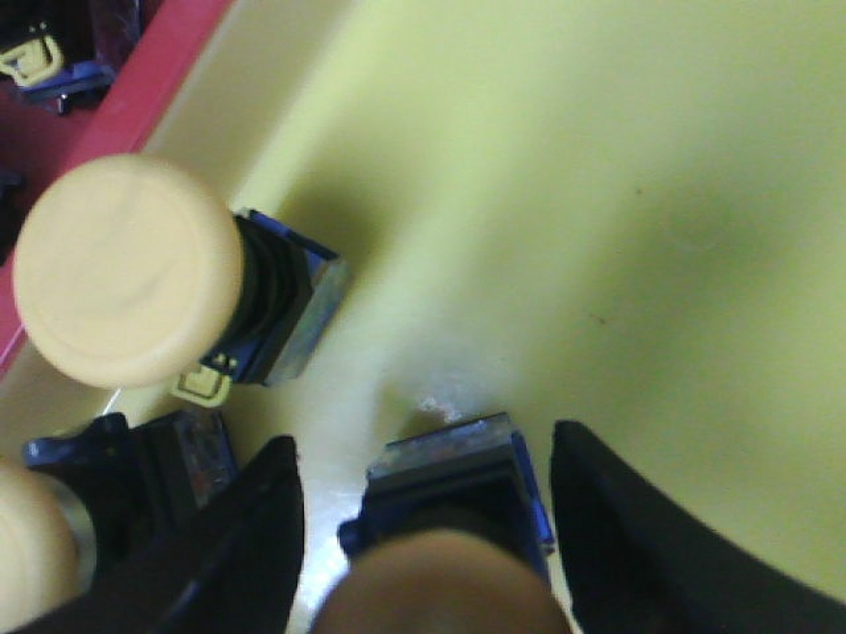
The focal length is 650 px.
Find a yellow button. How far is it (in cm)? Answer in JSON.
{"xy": [130, 256], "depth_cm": 10.5}
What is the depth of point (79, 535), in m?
0.109
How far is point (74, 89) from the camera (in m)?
0.167
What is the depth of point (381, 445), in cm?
17.2
